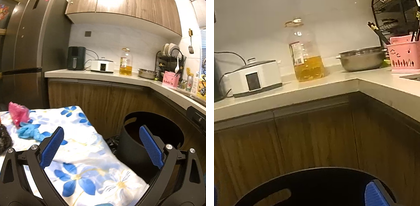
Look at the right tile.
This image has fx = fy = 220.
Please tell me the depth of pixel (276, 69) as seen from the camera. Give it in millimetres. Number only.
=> 1095
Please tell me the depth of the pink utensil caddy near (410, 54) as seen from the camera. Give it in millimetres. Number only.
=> 708
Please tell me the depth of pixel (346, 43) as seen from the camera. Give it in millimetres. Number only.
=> 1350
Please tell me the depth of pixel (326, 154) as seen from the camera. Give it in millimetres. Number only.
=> 866
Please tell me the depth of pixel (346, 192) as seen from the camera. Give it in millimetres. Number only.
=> 335
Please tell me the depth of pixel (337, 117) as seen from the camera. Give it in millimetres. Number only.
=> 844
